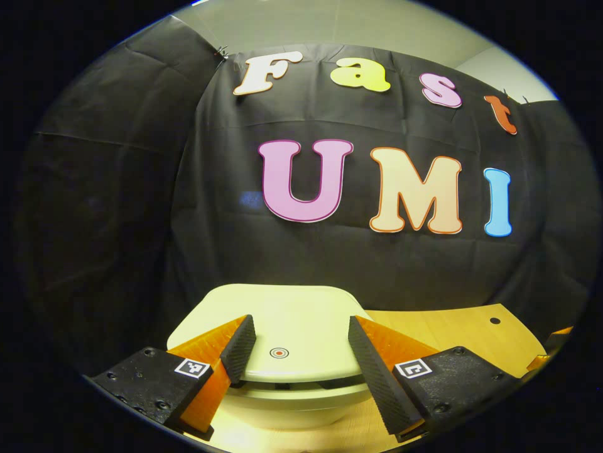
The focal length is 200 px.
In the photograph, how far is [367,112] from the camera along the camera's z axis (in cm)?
54.5

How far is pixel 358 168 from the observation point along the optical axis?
22.45 inches

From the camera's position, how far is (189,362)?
0.204 feet

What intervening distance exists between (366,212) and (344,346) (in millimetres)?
515

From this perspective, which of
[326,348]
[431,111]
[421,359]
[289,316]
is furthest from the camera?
[431,111]

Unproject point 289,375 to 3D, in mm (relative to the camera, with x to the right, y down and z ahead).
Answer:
(-8, 110, 97)

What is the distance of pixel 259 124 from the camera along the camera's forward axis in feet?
2.015

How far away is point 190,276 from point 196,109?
80.9cm

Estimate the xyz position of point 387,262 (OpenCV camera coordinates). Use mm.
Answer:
(277, 130, 598)

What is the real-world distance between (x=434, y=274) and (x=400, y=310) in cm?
19.7

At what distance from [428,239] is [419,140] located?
37.3 cm

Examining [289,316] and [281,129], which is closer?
[289,316]

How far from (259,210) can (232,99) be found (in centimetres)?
54.0

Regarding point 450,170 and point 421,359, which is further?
point 450,170

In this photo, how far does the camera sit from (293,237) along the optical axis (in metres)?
0.654

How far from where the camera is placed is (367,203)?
0.582 metres

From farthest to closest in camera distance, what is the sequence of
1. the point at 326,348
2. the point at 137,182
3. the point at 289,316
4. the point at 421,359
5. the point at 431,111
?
the point at 431,111, the point at 137,182, the point at 289,316, the point at 326,348, the point at 421,359

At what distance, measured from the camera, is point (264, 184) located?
64.4 cm

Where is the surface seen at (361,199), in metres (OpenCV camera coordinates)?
(0.181, -0.095, 0.584)

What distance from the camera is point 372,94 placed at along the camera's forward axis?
53.2 centimetres

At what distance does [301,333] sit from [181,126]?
825 millimetres

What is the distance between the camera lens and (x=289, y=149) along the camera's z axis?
60.3cm
